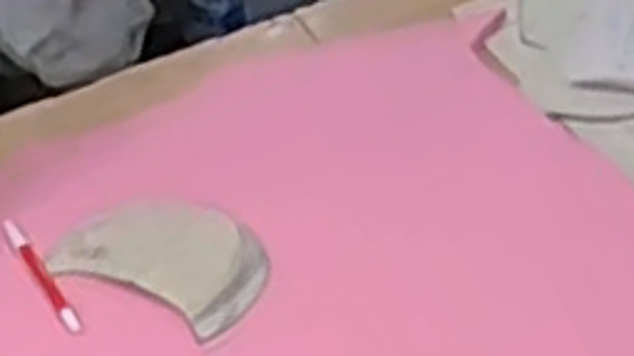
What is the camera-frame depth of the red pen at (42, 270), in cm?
109.4
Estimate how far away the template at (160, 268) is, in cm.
109.5
